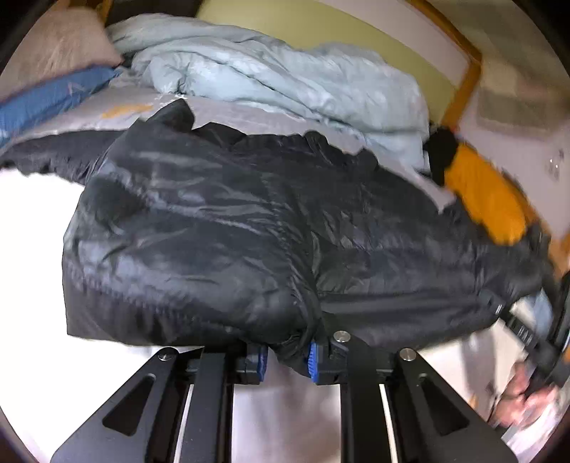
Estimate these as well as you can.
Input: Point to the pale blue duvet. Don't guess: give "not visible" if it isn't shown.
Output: 278,71
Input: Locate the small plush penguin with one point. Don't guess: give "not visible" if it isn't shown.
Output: not visible
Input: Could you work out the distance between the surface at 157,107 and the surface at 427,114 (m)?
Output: approximately 0.898m
